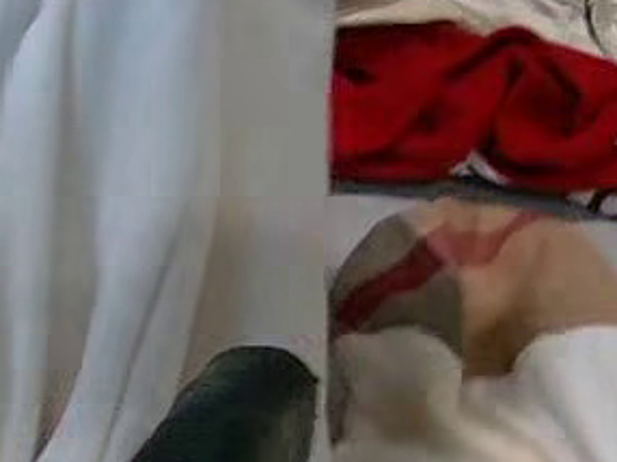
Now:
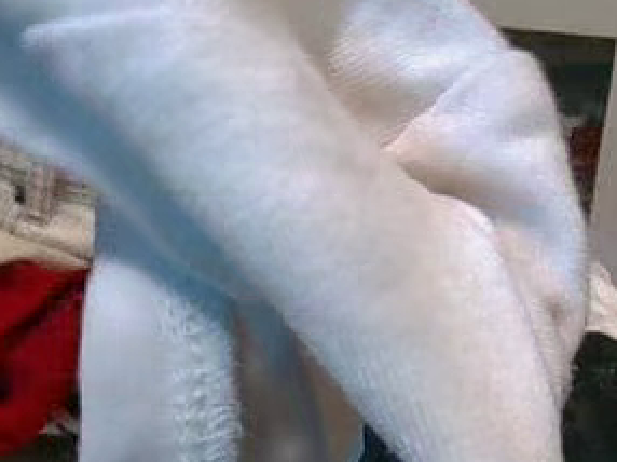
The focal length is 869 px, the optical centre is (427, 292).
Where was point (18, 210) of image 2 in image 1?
out of view
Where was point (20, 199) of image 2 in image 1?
out of view
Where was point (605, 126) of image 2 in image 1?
out of view
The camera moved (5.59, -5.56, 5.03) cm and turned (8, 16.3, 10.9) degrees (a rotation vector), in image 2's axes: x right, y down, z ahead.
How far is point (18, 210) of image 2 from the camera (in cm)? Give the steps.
Match in image 1: out of view, so can't triangulate
Depth ≈ 48.1 cm
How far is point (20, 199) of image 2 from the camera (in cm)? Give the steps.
Match in image 1: out of view, so can't triangulate
Depth ≈ 49.1 cm
